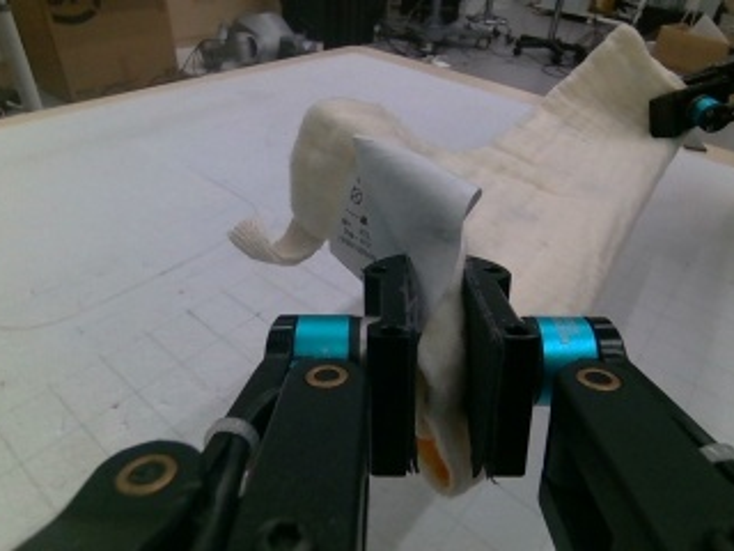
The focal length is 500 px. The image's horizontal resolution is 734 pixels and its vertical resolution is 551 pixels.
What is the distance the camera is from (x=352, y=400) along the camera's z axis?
0.07m

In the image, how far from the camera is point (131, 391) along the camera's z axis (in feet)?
0.62

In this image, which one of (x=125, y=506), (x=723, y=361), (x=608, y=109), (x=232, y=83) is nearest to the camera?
(x=125, y=506)

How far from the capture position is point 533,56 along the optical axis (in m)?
3.45

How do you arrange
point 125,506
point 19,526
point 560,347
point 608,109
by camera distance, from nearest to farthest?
1. point 125,506
2. point 560,347
3. point 19,526
4. point 608,109

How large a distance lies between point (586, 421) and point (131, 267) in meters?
0.24

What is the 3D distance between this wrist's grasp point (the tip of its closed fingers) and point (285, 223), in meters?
0.19

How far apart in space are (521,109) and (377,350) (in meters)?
0.47

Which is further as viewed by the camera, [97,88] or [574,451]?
[97,88]

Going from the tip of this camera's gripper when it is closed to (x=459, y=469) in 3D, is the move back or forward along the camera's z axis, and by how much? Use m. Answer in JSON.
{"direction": "back", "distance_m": 0.022}

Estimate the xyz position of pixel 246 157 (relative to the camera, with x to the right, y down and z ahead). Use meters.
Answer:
(-0.085, -0.084, 0.353)

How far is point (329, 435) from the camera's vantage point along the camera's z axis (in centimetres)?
5.9

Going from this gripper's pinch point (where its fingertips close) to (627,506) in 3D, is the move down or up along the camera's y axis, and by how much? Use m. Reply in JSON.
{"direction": "down", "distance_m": 0.017}

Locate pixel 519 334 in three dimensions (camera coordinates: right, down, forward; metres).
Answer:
(0.024, 0.009, 0.078)

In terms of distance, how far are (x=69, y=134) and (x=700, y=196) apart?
46.4 centimetres

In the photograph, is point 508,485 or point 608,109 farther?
point 608,109

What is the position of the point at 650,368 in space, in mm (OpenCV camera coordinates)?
(125, 41, 214)

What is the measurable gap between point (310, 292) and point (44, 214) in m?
0.16

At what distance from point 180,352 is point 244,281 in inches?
2.02

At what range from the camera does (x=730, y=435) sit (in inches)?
7.44

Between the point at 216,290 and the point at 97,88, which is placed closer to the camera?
the point at 216,290

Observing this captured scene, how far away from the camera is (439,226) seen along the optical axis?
0.10 m

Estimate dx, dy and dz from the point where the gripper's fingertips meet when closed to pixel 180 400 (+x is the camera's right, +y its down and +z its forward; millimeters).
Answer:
(-84, 40, 75)

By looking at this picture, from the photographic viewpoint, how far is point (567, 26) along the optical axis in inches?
140.75

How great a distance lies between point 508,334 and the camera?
0.08 metres

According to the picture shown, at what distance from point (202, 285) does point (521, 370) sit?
19.5 cm

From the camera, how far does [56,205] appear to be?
0.945 ft
